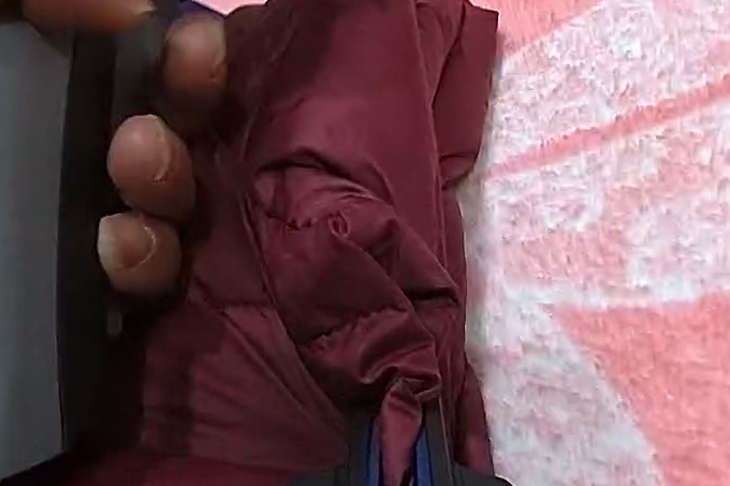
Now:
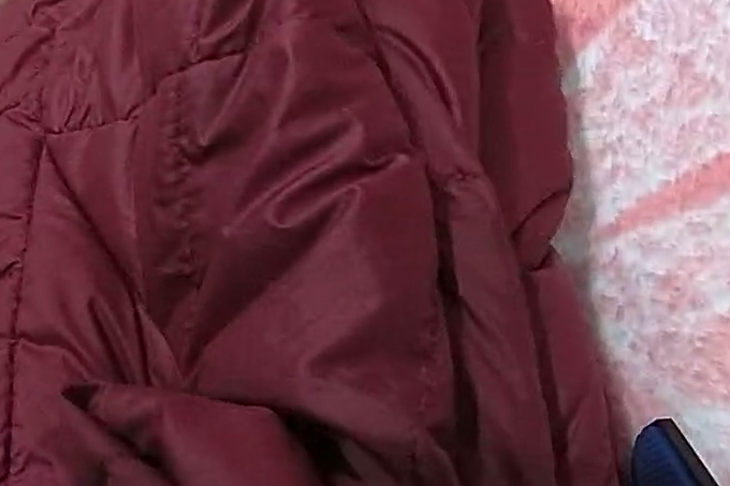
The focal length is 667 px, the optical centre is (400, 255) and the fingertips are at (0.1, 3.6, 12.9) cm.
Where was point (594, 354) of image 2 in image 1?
[460, 247]
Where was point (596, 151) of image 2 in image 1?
[488, 127]
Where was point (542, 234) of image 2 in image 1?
[449, 173]
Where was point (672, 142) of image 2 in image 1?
[546, 122]
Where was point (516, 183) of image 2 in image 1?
[442, 140]
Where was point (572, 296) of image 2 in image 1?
[454, 213]
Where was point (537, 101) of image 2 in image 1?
[466, 97]
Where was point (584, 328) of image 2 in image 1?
[457, 232]
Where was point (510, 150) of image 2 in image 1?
[443, 121]
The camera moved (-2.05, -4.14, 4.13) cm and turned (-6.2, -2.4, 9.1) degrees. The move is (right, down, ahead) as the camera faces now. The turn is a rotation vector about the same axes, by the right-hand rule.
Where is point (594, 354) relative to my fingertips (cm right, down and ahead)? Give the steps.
Same point in image 1: (460, 247)
Lens distortion: small
Without the rotation = (460, 247) rotated by (6.2, 2.4, -9.1) degrees = (481, 163)
Shift in y = 163 − 354 = -191 px
Pixels from centre = 163 − 255 = -92 px
Depth = (focal length × move down − pixels from centre × move ahead) / shift = (667 × (-4.14) − (-92) × 4.13) / (-191) = (-2761.38 − (-379.96)) / (-191) = -2381.42 / (-191) = 12.5 cm
Right of the camera ≈ 3.8 cm
Down from the camera ≈ 1.9 cm
Offset = (right, down, depth) − fingertips = (3.8, 1.9, 12.5) − (0.1, 3.6, 12.9) = (3.7, -1.7, -0.4) cm
If I closed now, would that point be between the fingertips? maybe
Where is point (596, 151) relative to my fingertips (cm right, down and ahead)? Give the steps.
Same point in image 1: (488, 127)
Lens distortion: small
Without the rotation = (488, 127) rotated by (6.2, 2.4, -9.1) degrees = (491, 34)
Shift in y = 34 − 151 = -117 px
Pixels from centre = 34 − 255 = -221 px
Depth = (focal length × move down − pixels from centre × move ahead) / shift = (667 × (-4.14) − (-221) × 4.13) / (-117) = (-2761.38 − (-912.73)) / (-117) = -1848.65 / (-117) = 15.8 cm
Right of the camera ≈ 4.8 cm
Down from the camera ≈ -2.5 cm
Offset = (right, down, depth) − fingertips = (4.8, -2.5, 15.8) − (0.1, 3.6, 12.9) = (4.7, -6.1, 2.9) cm
If I closed now, would that point be between the fingertips? no
